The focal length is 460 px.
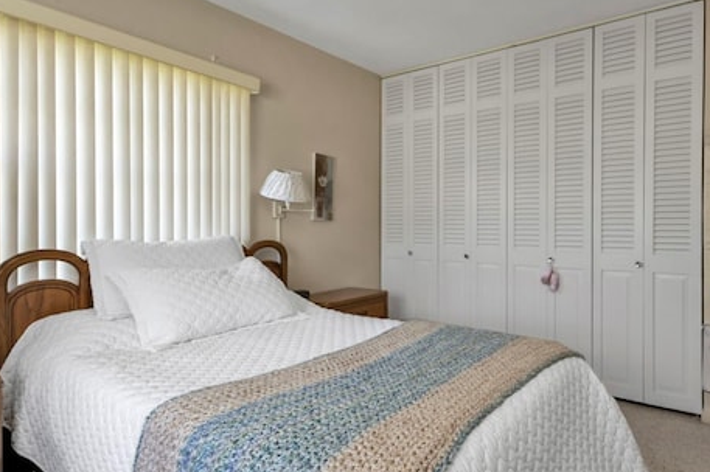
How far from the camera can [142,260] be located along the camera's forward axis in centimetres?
224

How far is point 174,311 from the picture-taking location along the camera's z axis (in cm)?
193

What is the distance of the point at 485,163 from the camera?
352cm

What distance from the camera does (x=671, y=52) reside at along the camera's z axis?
2727mm

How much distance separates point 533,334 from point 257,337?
2178 mm

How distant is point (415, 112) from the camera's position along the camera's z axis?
3.95m

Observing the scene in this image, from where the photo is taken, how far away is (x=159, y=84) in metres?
2.59

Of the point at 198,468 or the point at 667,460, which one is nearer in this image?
the point at 198,468

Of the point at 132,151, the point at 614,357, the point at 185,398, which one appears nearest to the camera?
the point at 185,398

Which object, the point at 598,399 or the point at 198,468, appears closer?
the point at 198,468

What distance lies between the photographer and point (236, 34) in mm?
3002

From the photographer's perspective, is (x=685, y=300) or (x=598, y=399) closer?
(x=598, y=399)

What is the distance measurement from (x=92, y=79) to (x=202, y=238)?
38.1 inches

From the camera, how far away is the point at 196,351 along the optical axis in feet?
5.77

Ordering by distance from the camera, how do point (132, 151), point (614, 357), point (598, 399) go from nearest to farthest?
point (598, 399)
point (132, 151)
point (614, 357)

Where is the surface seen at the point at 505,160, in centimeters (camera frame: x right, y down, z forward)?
(112, -56, 341)

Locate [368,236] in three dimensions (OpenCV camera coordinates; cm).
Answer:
(13, 1, 407)

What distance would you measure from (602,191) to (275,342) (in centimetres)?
233

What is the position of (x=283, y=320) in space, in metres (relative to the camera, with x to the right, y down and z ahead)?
(-0.34, 0.41, 2.25)

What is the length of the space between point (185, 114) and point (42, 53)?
0.71 meters

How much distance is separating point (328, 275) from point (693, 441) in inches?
99.1

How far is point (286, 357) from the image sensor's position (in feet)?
5.58

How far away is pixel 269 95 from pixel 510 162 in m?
1.78
